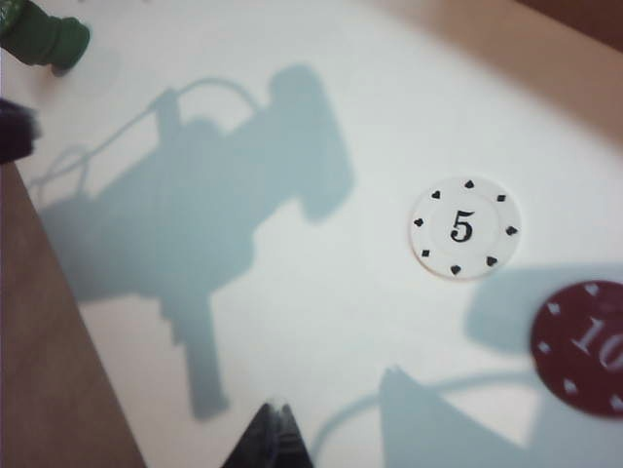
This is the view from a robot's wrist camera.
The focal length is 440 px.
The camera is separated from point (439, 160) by 0.177 m.
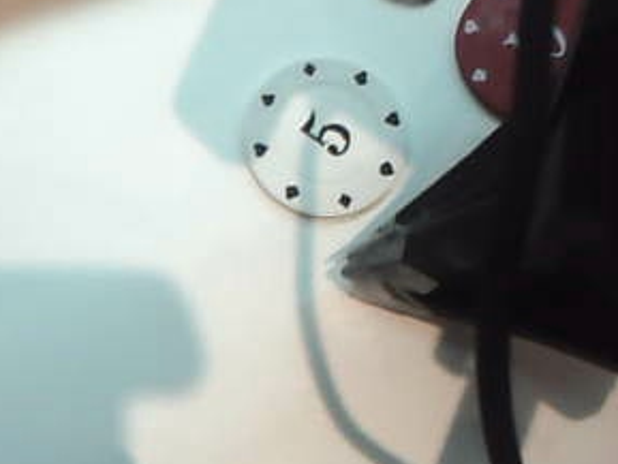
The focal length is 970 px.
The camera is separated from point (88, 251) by 0.219 m.
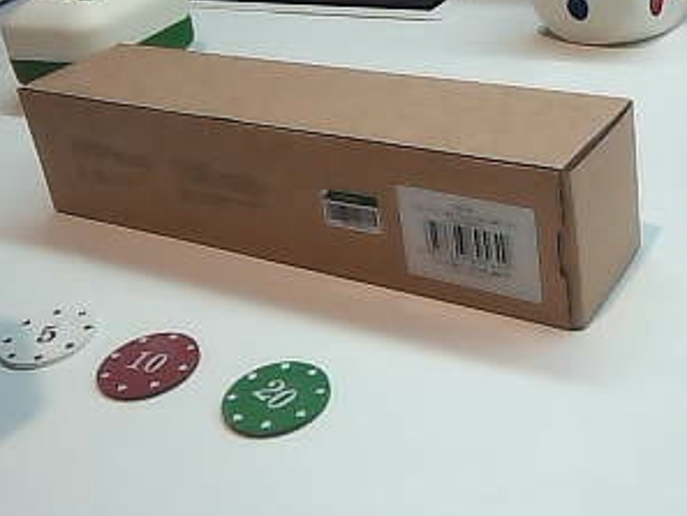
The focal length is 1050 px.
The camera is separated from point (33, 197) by 0.566 m.
